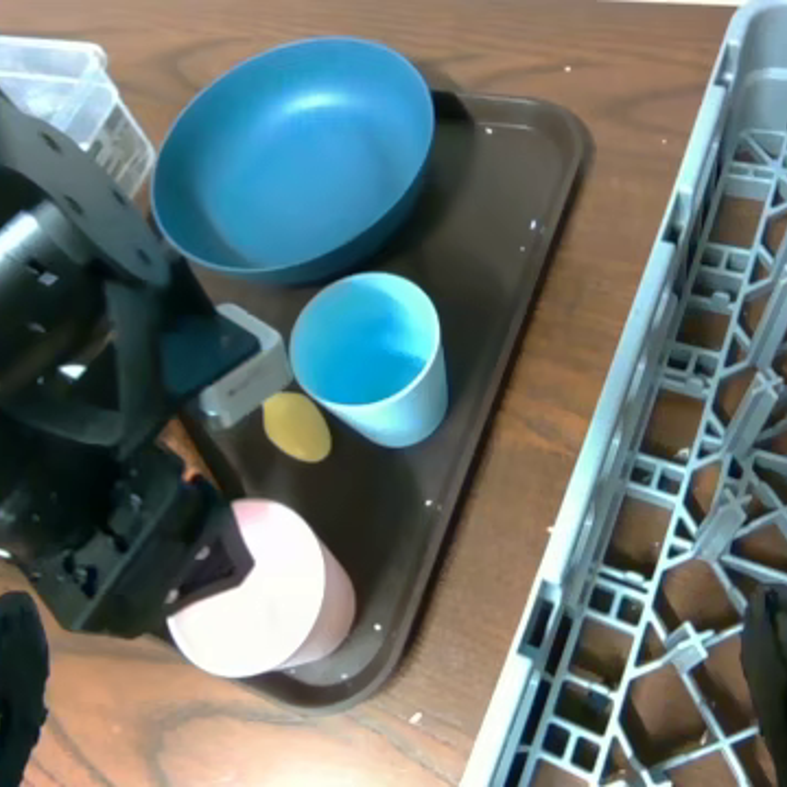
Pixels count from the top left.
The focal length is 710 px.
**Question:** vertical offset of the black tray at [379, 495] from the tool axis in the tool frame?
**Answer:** Down by 5.9 inches.

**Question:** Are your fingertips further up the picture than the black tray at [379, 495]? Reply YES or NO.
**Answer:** NO.

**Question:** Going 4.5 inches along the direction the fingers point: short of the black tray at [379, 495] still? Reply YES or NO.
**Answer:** YES.

